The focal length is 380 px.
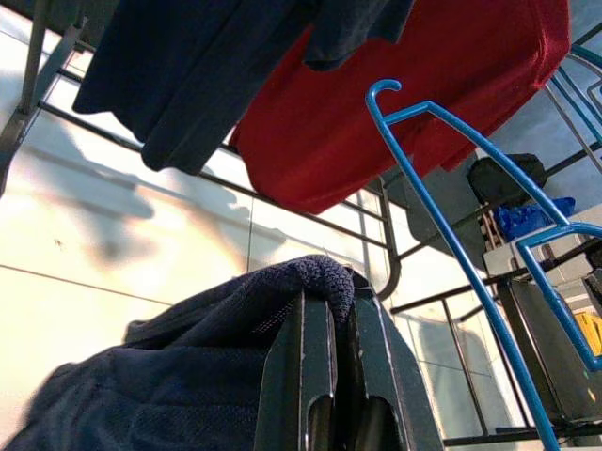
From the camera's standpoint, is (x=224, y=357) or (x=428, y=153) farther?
(x=428, y=153)

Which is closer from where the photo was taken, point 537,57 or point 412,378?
point 412,378

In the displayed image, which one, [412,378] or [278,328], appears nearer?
[412,378]

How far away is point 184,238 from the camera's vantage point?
2.937ft

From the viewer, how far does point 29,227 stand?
0.722m

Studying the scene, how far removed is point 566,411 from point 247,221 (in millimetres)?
886

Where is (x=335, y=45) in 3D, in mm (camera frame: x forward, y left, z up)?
(473, -41, 219)

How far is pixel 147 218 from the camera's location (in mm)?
866

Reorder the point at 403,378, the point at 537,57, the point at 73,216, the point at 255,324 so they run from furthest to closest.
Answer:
the point at 73,216 > the point at 537,57 > the point at 255,324 > the point at 403,378

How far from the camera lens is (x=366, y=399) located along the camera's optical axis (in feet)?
0.214

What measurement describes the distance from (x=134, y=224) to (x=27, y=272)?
21.5 cm

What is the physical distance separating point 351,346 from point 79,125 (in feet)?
3.154

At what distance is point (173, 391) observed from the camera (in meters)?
0.111

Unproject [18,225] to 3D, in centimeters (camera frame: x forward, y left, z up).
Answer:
(71.2, 52.7, -0.5)

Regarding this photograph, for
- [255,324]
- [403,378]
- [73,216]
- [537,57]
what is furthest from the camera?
[73,216]

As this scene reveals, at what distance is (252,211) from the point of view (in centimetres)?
105.0

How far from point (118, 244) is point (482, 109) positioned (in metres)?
0.735

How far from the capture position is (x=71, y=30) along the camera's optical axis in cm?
93.5

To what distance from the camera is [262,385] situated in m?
0.071

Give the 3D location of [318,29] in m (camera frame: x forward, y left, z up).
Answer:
(0.475, -0.020, 0.239)

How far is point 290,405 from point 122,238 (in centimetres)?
84.0

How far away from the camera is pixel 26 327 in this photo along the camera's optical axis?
0.658 m

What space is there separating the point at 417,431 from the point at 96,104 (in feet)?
2.701
